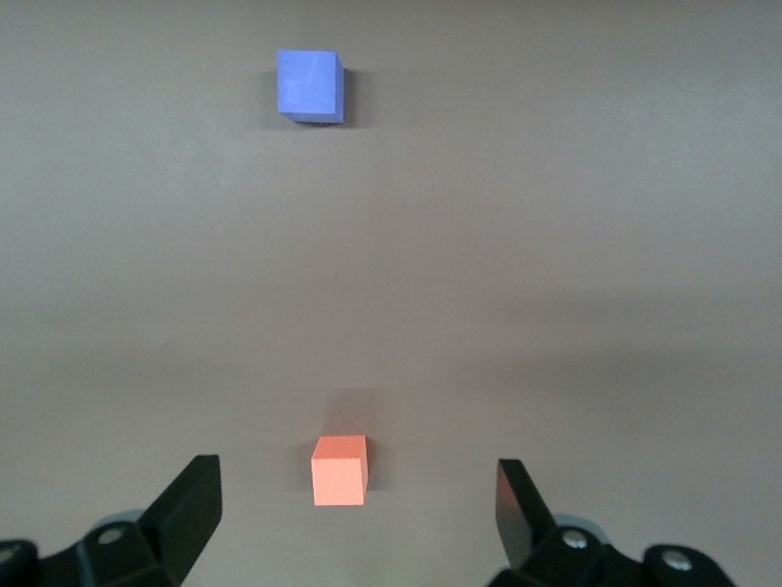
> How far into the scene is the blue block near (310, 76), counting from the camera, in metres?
0.479 metres
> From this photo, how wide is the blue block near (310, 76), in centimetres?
6.7 centimetres
